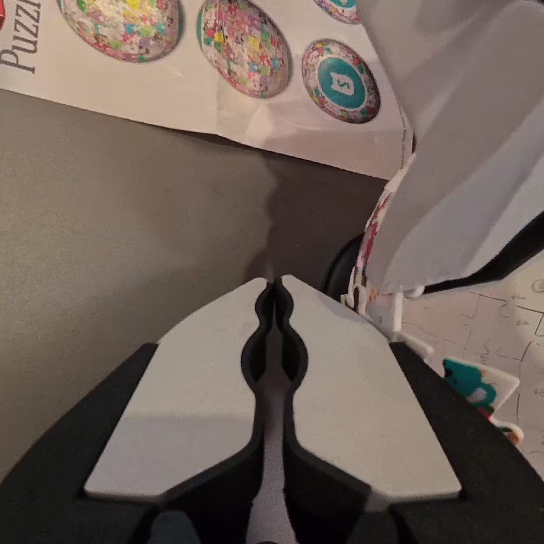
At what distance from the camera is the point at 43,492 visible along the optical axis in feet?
0.198

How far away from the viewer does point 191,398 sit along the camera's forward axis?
0.078 metres

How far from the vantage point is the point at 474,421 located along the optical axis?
0.072 m

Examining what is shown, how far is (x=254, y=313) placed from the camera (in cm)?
10.6

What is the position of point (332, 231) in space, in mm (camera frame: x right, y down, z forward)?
(28, -17, 181)

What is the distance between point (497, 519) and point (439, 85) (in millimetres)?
68

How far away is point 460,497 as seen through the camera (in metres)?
0.059

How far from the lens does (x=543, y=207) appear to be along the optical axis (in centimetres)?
6.5

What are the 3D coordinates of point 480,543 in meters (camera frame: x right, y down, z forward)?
(0.030, 0.039, 0.052)

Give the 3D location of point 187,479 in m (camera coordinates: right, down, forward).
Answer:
(-0.014, 0.035, 0.062)

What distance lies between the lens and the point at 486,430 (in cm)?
7.0

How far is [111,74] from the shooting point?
154 mm

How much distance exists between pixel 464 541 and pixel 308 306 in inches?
2.58

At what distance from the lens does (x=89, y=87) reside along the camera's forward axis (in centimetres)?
14.9

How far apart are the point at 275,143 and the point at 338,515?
14.9 cm

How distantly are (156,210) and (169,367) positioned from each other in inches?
3.08
